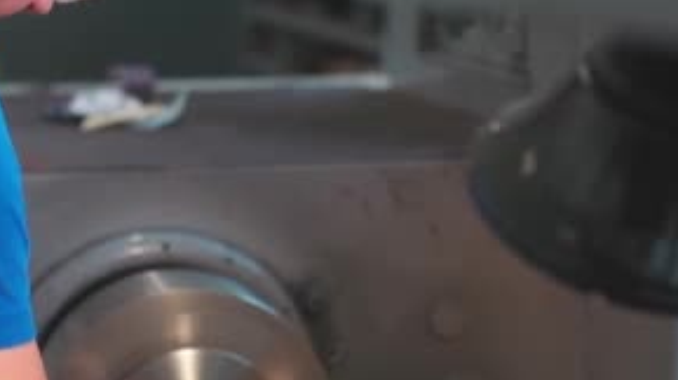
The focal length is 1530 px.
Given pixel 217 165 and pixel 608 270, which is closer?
pixel 608 270

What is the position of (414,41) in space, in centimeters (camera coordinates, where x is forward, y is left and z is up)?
(178, -9, 17)

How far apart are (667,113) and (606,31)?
9 centimetres

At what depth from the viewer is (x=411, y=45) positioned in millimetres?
1794

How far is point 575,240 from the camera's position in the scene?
62cm

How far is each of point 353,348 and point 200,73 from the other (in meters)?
3.80

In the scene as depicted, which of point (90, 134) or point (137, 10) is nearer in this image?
point (90, 134)

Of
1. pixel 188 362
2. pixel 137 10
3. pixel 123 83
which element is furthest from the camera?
pixel 137 10

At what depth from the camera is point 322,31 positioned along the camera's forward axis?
400 cm

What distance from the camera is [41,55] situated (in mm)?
4684

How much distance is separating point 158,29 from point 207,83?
3.10 metres

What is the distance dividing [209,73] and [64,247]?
3.82 metres

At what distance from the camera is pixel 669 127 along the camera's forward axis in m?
0.61

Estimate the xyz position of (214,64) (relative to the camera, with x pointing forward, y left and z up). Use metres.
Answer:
(5.10, 0.41, 0.42)

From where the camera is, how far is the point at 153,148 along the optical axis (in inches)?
55.0

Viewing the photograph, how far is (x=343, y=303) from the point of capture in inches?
52.4

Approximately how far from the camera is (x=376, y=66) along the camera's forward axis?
136 inches

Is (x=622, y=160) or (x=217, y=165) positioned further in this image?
(x=217, y=165)

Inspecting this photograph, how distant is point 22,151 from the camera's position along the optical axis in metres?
1.38

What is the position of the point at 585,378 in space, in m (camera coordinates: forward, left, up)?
(1.37, -0.22, -0.17)

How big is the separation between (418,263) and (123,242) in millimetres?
260

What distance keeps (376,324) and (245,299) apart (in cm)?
16

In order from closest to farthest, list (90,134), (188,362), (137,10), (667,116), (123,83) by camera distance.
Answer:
1. (667,116)
2. (188,362)
3. (90,134)
4. (123,83)
5. (137,10)
